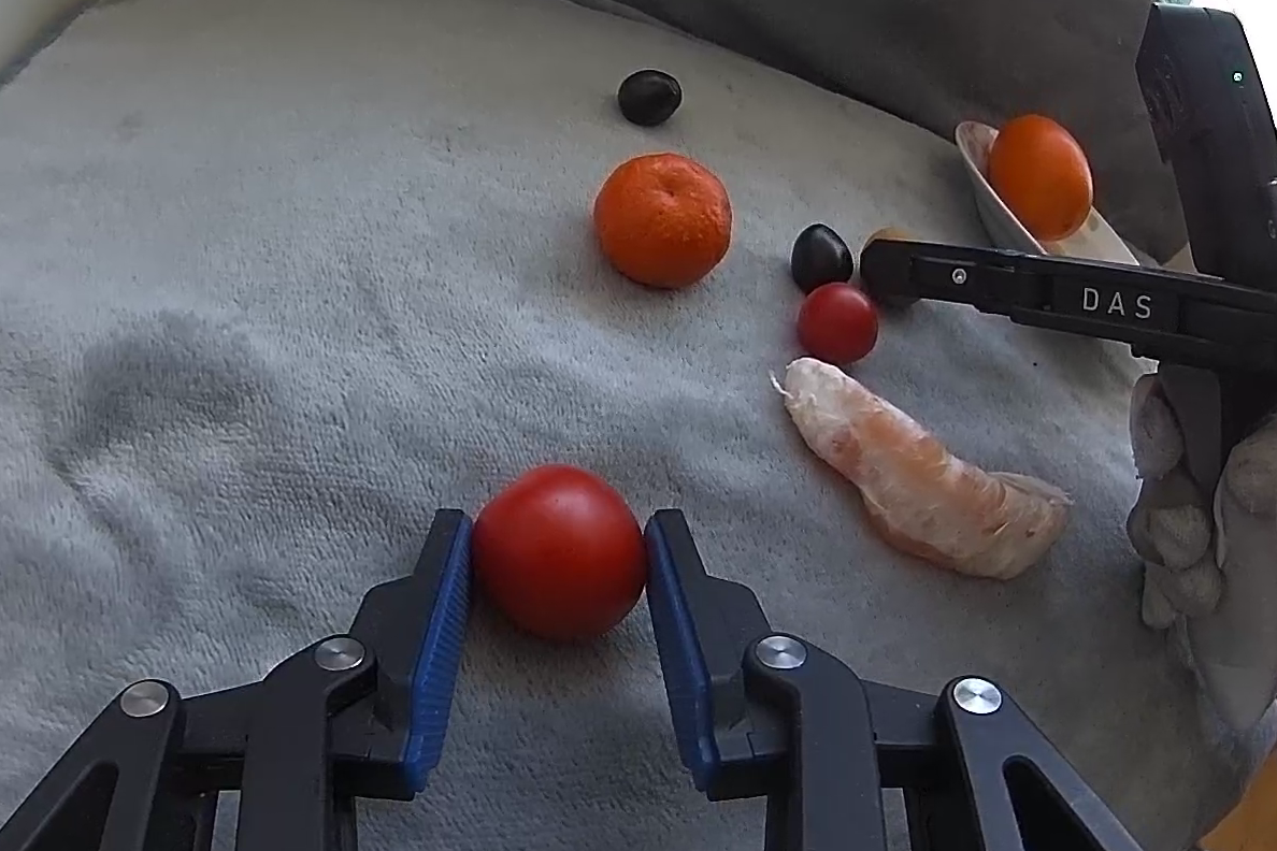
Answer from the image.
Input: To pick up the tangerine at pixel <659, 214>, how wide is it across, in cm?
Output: Roughly 4.0 centimeters.
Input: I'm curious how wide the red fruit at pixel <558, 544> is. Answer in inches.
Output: Looks like 1.2 inches.
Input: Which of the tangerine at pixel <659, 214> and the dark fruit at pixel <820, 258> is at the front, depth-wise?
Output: Should be the tangerine.
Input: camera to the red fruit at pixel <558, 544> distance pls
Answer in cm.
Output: Around 10.8 centimeters.
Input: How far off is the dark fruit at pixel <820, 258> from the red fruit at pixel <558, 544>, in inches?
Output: I get 5.7 inches.
